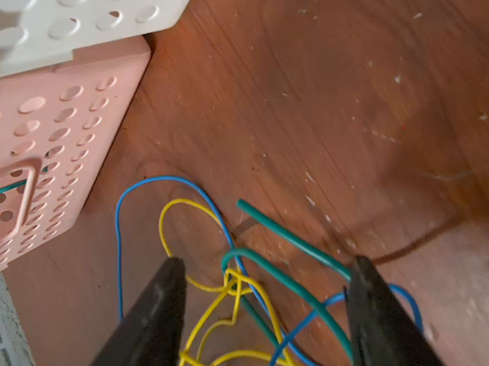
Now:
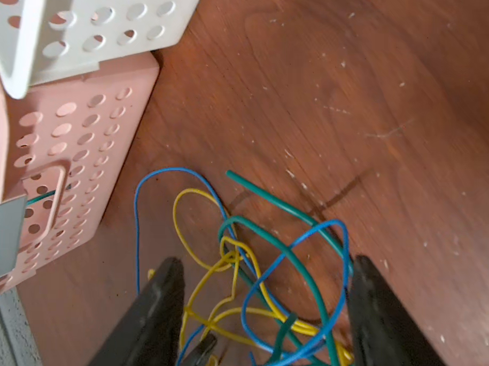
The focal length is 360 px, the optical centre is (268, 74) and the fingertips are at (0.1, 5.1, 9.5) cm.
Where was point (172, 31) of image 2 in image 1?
[168, 13]
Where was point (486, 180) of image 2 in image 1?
out of view
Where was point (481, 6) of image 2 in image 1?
out of view
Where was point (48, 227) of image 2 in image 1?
[18, 224]
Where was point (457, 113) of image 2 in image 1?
out of view
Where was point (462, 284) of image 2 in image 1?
out of view
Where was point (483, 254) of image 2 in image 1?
out of view
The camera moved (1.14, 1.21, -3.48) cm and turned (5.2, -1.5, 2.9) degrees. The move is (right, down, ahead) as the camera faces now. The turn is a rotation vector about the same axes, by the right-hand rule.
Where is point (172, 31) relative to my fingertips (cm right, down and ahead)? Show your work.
In image 1: (168, 13)
Lens distortion: small
With the camera's turn undone = (168, 13) rotated by (-5.2, 1.5, -2.9) degrees = (177, 51)
Disparity in y = 51 - 31 = 20 px
Pixels from centre = 51 - 74 = -23 px
Depth = (focal length * move down - pixels from centre * move ahead) / disparity = (360 * 1.21 - (-23) * (-3.48)) / 20 = (435.6 - 80.04) / 20 = 355.56 / 20 = 17.8 cm
Right of the camera = (x - centre x) * depth / focal length = (172 - 268) * 17.8 / 360 = -4.7 cm
Down from the camera = (y - centre y) * depth / focal length = (31 - 74) * 17.8 / 360 = -2.1 cm
Offset = (right, down, depth) - fingertips = (-4.7, -2.1, 17.8) - (0.1, 5.1, 9.5) = (-4.8, -7.2, 8.3) cm
Between the fingers? no
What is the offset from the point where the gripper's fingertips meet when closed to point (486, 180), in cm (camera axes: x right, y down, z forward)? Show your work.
In image 1: out of view, so can't triangulate
Estimated depth ≈ 11.0 cm
Right of the camera ≈ 6.7 cm
Down from the camera ≈ 3.0 cm
Offset = (right, down, depth) - fingertips = (6.7, 3.0, 11.0) - (0.1, 5.1, 9.5) = (6.6, -2.1, 1.5) cm
Between the fingers? no
